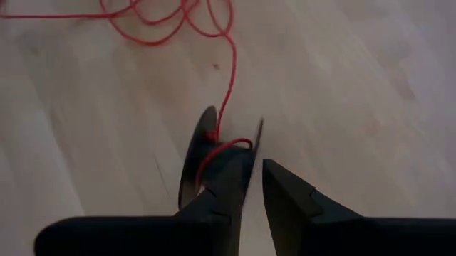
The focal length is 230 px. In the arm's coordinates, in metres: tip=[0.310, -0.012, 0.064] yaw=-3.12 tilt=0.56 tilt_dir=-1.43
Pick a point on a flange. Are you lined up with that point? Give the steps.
Flange: pixel (256, 144)
Going straight down, the gripper lands at: (250, 170)
Offset right in the picture ≈ 0.003 m
Offset up in the picture ≈ 0.020 m
Picture right, in the arm's axes = (cos(yaw), sin(yaw)) = (cos(-3.12), sin(-3.12)) = (-1.000, -0.022)
Picture up, in the arm's axes = (-sin(yaw), cos(yaw)) = (0.022, -1.000)
Move = offset right × picture right + offset up × picture up = 0.003 × (-1.000, -0.022) + 0.020 × (0.022, -1.000) = (-0.003, -0.020) m
Target = tip + move = (0.310, -0.012) + (-0.003, -0.020) = (0.307, -0.032) m
Distance to move = √((-0.003)² + (-0.020)²) = 0.02022 m
Lined up (within 0.02 m)? 0.02022 ≥ 0.02, so no
